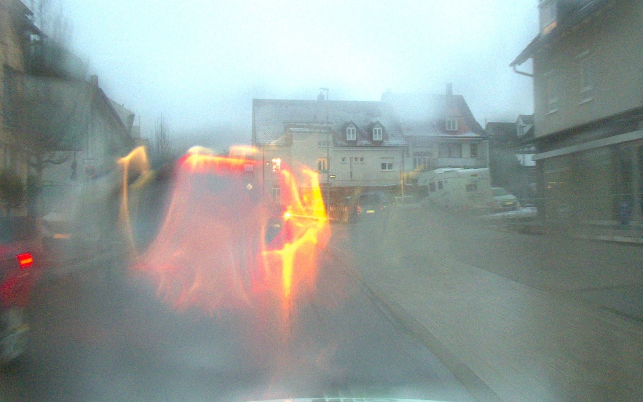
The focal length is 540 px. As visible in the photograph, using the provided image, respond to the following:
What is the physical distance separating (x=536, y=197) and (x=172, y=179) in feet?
88.9

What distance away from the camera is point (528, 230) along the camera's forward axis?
22528 mm

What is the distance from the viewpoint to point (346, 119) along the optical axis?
195 feet

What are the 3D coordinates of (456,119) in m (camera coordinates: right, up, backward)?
(14.79, 8.51, -61.60)

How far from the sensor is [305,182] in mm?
55460

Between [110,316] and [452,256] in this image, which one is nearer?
[110,316]

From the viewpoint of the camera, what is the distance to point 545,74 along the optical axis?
22017 mm

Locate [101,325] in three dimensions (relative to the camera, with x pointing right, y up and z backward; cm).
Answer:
(-283, -153, -681)

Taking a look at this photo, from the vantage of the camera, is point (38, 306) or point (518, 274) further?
point (518, 274)

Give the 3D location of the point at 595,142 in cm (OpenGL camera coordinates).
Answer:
(910, 179, -1827)

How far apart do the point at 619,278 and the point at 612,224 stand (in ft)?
21.3

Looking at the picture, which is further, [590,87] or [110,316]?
[590,87]

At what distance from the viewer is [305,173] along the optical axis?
5553 cm

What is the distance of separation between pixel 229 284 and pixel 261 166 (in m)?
46.0

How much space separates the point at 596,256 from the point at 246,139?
55025mm

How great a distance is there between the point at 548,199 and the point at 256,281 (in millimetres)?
15691

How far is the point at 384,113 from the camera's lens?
60973 millimetres

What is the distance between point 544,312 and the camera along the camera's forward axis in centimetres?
696

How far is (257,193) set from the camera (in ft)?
213

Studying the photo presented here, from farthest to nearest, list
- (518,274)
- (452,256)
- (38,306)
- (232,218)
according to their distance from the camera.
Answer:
1. (232,218)
2. (452,256)
3. (518,274)
4. (38,306)

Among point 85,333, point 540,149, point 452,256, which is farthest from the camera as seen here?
point 540,149

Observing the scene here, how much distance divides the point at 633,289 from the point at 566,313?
191 cm

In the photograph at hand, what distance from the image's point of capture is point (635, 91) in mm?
16281
